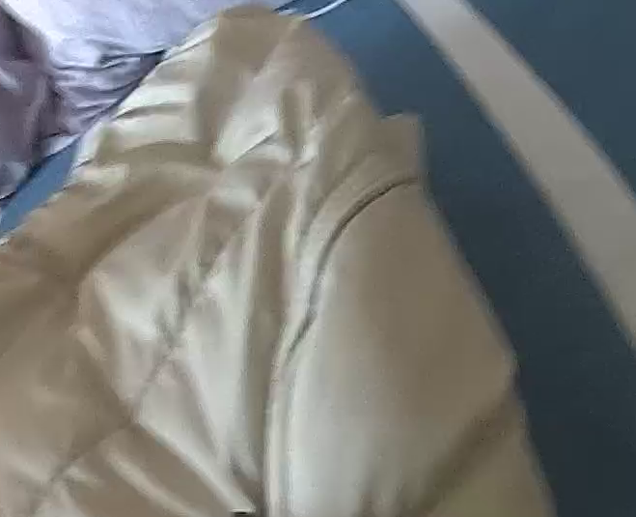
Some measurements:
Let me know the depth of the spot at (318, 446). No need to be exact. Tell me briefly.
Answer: Along the camera's viewing axis, the spot at (318, 446) is 0.10 m out.
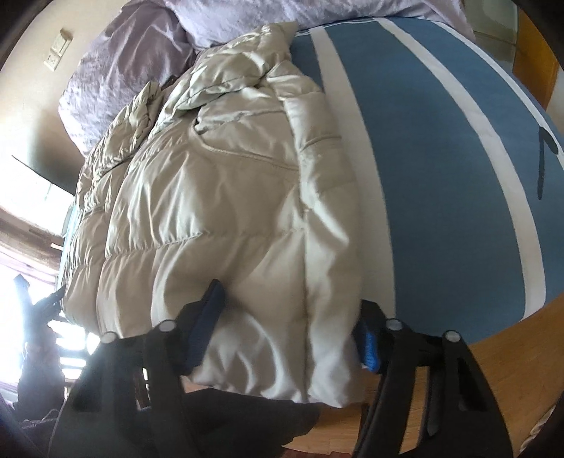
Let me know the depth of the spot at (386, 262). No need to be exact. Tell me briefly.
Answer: Along the camera's viewing axis, the spot at (386, 262) is 0.14 m out.
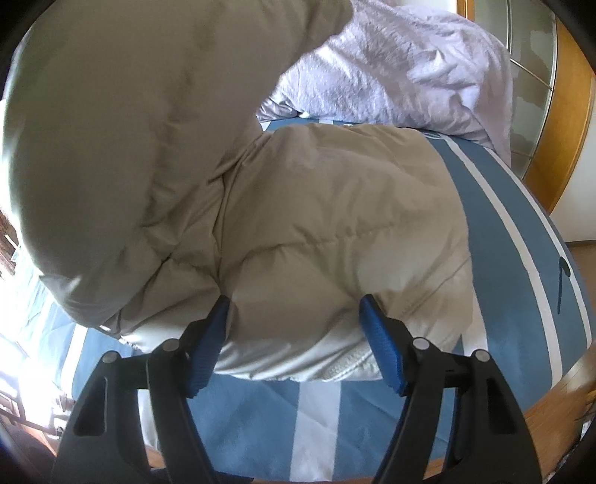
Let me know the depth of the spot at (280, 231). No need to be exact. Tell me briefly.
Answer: Along the camera's viewing axis, the spot at (280, 231) is 0.13 m out.
